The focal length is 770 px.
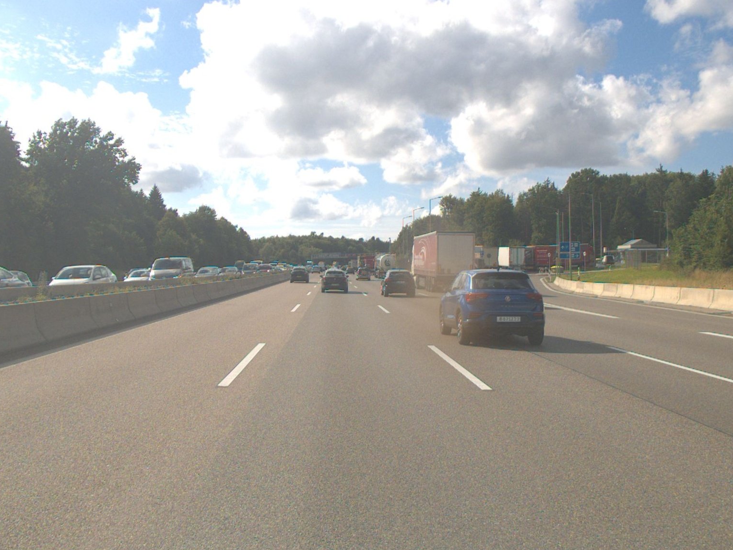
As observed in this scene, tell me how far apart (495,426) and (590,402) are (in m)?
1.93

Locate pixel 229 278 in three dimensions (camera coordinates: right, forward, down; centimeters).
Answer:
(-828, 4656, 18)

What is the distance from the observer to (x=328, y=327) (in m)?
20.6

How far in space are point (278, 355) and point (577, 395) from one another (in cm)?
599

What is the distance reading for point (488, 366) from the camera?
12518 mm

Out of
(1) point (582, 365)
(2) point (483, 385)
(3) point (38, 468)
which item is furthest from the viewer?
(1) point (582, 365)

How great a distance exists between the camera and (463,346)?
15892 mm

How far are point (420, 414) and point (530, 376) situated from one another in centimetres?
357

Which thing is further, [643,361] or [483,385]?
[643,361]

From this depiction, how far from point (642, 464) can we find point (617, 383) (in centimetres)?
455

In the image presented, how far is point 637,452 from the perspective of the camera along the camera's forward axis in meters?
6.70

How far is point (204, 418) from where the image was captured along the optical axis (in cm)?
794

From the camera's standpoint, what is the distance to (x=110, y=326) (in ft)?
64.2

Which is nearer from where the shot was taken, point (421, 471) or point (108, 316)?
point (421, 471)

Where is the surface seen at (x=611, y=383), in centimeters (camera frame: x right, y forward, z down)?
(333, 1061, 141)

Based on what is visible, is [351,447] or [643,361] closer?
[351,447]

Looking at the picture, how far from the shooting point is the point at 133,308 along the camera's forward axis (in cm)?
2252

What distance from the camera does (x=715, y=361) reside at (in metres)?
13.5

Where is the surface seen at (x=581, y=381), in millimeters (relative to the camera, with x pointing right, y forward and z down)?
(3030, 10987, 1428)

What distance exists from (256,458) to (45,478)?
1.61 metres

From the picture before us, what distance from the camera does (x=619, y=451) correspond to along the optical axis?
6.65 metres

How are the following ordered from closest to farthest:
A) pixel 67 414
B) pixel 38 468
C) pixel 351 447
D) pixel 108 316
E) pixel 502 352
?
pixel 38 468 → pixel 351 447 → pixel 67 414 → pixel 502 352 → pixel 108 316

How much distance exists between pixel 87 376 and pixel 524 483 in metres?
7.36
